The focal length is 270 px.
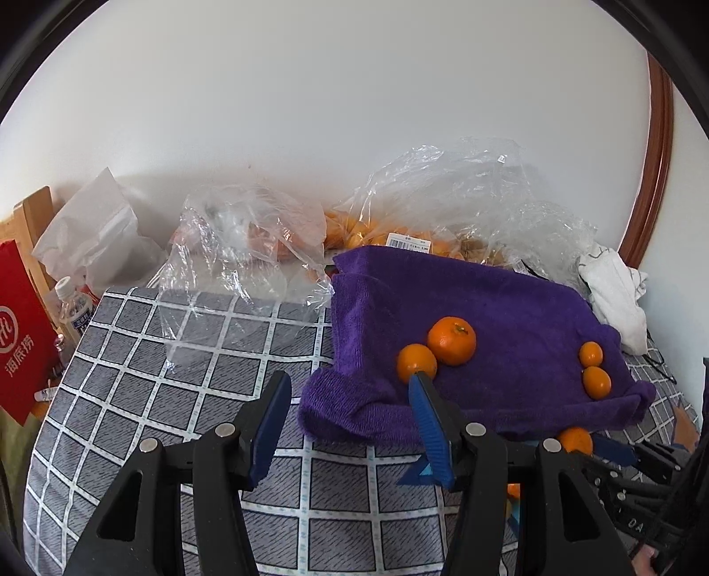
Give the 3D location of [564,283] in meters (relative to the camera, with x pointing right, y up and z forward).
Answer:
(0.383, 0.044, 0.374)

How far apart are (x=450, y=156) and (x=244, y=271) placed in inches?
11.31

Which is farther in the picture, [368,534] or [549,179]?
[549,179]

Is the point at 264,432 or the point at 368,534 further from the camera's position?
the point at 368,534

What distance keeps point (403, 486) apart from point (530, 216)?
16.67 inches

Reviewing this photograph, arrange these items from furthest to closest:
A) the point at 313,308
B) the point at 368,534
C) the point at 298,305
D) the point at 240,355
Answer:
the point at 298,305
the point at 313,308
the point at 240,355
the point at 368,534

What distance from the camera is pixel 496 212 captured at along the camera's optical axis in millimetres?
371

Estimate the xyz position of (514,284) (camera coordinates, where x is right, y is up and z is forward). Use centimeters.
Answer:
(21.8, 3.1, 31.4)

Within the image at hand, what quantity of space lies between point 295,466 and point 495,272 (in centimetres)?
31.0

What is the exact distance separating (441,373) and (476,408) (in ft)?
0.139

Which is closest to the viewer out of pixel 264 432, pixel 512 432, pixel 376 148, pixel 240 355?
pixel 264 432

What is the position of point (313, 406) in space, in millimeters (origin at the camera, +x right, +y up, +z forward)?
(-22, -60, 156)

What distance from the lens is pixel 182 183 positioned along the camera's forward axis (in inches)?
14.93

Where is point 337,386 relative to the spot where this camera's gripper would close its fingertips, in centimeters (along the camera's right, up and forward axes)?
(-0.7, -0.9, 1.8)

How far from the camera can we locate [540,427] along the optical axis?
157 mm

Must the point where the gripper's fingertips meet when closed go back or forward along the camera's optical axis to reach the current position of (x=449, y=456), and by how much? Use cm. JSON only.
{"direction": "back", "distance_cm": 6.7}

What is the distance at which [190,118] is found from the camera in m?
0.310

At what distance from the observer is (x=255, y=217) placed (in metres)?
0.275

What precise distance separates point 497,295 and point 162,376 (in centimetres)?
37.7

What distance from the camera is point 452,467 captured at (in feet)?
0.200

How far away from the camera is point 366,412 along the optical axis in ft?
0.480

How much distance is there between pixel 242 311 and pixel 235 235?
0.085 m

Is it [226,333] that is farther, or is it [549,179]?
[549,179]

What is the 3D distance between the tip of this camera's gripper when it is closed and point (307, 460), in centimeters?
6.7

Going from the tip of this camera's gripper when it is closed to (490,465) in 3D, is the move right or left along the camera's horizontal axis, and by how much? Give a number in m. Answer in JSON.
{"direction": "right", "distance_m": 0.037}

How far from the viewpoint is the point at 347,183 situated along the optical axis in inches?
15.50

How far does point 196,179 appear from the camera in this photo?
37.7cm
